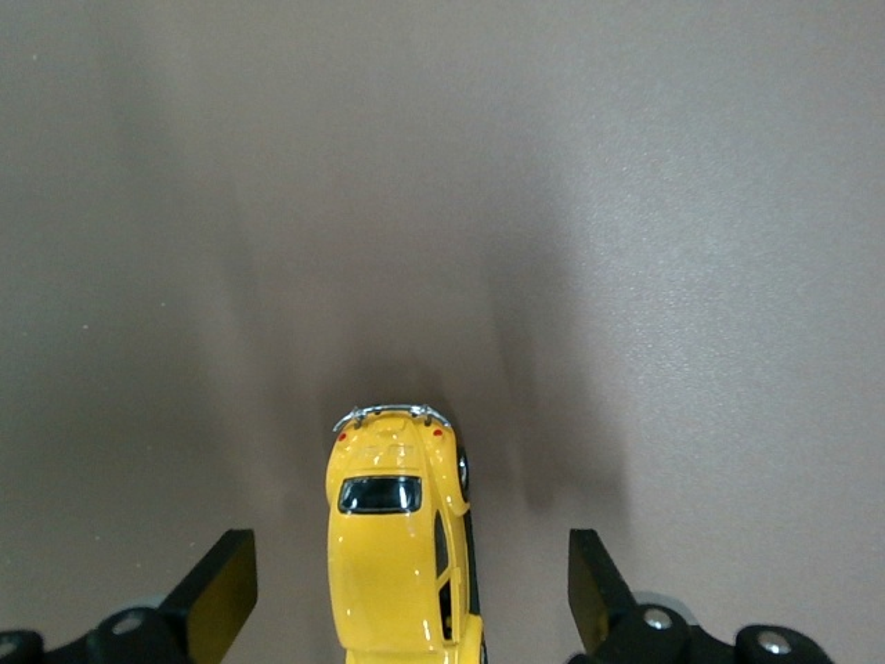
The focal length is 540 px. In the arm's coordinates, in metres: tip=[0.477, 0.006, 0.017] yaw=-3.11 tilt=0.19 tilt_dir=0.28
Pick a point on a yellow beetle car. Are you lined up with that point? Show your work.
Yellow beetle car: pixel (398, 544)
Where the gripper would land: (413, 540)
Error right in the image: about -0.003 m
Error up in the image: about 0.002 m
Image right, in the arm's axes = (cos(yaw), sin(yaw)) = (cos(-3.11), sin(-3.11)) = (-1.000, -0.032)
Image up, in the arm's axes = (-sin(yaw), cos(yaw)) = (0.032, -1.000)
Move = error right * image right + error up * image up = -0.003 * (-1.000, -0.032) + 0.002 * (0.032, -1.000) = (0.003, -0.002) m
Goal = tip + move = (0.477, 0.006) + (0.003, -0.002) = (0.480, 0.004) m
Length of the move = sqrt(0.003^2 + (-0.002)^2) = 0.004 m
Lined up (within 0.02 m)? 0.004 < 0.02, so yes
